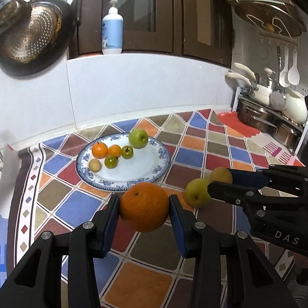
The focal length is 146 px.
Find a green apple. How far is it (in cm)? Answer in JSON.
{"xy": [138, 138], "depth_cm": 35.2}
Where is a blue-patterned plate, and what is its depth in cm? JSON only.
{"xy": [145, 175], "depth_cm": 28.9}
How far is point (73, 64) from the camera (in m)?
0.28
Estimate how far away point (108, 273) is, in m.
0.15
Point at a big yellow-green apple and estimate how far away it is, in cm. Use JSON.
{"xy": [196, 192], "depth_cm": 21.5}
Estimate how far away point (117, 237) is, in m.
0.19
